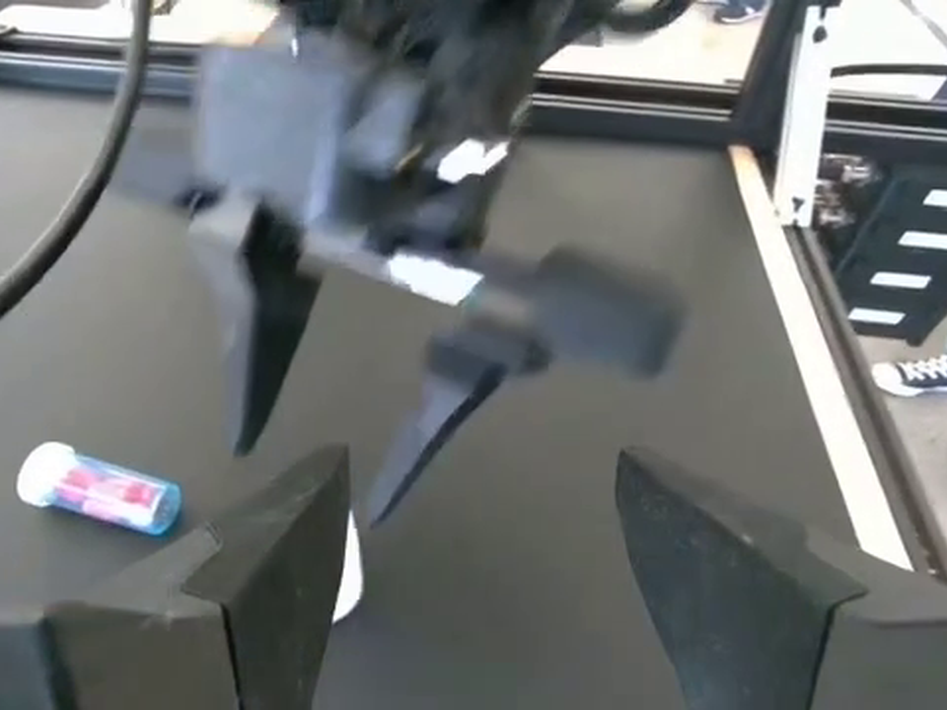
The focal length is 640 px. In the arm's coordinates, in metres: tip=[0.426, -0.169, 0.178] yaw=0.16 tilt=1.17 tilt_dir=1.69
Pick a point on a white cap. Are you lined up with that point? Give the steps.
White cap: at (52, 460)
Going straight down, the gripper lands: below the image
Gap right in the image ≈ -0.162 m
Gap up in the image ≈ 0.104 m
Image right, in the arm's axes = (cos(yaw), sin(yaw)) = (cos(0.16), sin(0.16)) = (0.987, 0.159)
Image up, in the arm's axes = (-sin(yaw), cos(yaw)) = (-0.159, 0.987)
Move = gap right × image right + gap up × image up = -0.162 × (0.987, 0.159) + 0.104 × (-0.159, 0.987) = (-0.176, 0.077) m
Target = tip + move = (0.426, -0.169) + (-0.176, 0.077) = (0.250, -0.092) m
Length of the move = √((-0.176)² + 0.077²) = 0.192 m
Lined up (within 0.02 m)? 0.192 ≥ 0.02, so no
